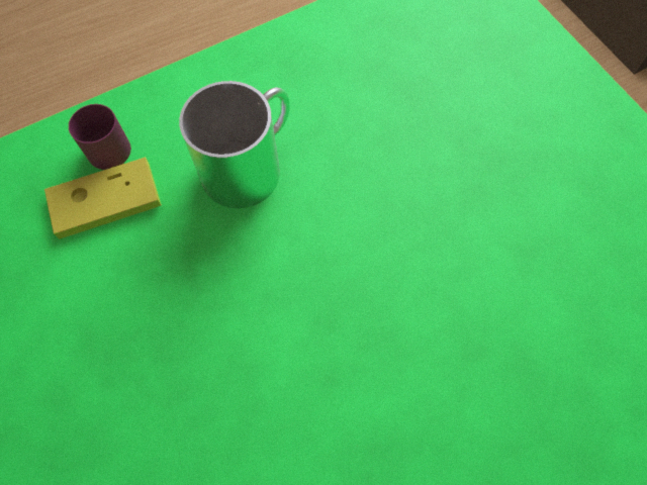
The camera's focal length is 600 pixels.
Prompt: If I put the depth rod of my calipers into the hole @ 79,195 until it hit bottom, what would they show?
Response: 0.8 centimetres

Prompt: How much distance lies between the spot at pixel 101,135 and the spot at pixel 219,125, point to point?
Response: 14.8 centimetres

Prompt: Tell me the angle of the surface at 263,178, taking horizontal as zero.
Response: 90°

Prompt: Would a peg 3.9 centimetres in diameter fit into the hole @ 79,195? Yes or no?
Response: no

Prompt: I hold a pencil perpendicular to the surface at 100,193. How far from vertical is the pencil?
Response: 0°

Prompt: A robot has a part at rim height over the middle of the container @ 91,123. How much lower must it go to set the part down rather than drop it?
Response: 4.8 centimetres

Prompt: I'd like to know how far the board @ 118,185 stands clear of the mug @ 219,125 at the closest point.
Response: 5.0 centimetres

